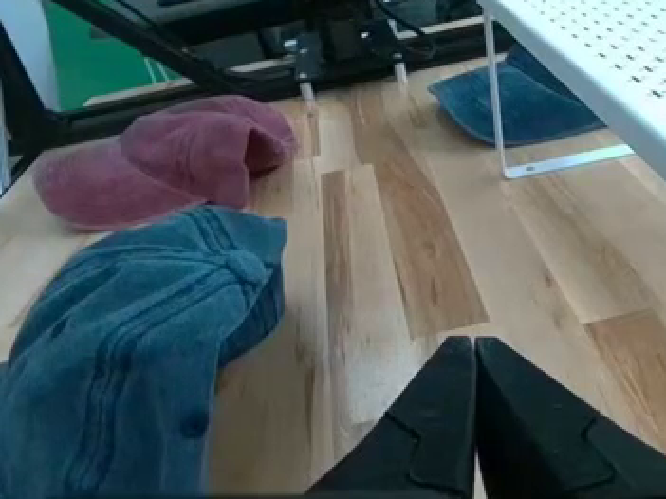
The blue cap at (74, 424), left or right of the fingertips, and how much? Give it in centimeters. left 12.1
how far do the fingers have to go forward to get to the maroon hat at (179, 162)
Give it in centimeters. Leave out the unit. 38.5
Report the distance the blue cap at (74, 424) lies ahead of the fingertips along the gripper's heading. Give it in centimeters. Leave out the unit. 6.7
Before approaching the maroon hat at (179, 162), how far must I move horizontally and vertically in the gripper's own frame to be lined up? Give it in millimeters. left 203 / down 44
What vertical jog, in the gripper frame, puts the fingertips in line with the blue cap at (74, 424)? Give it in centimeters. down 6.2
